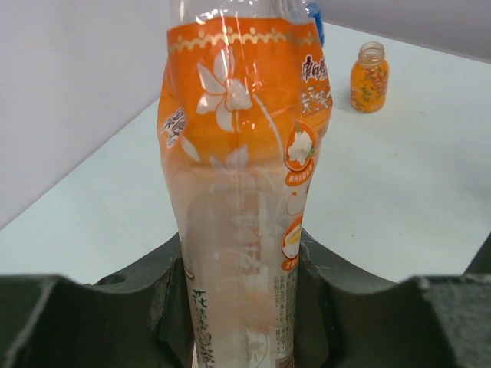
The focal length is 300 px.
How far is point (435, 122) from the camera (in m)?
0.51
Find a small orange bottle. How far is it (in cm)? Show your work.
Pixel: (370, 69)
Endpoints: (365, 112), (374, 41)
Size in pixels = √((374 − 365)² + (112 − 41)²) = 72 px
Physical size ≈ 11.8 cm
Distance from the camera = focal length × physical size / size in pixels = 300 × 11.8 / 72 = 49.2 cm
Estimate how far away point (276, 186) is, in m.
0.08
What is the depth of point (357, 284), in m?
0.07
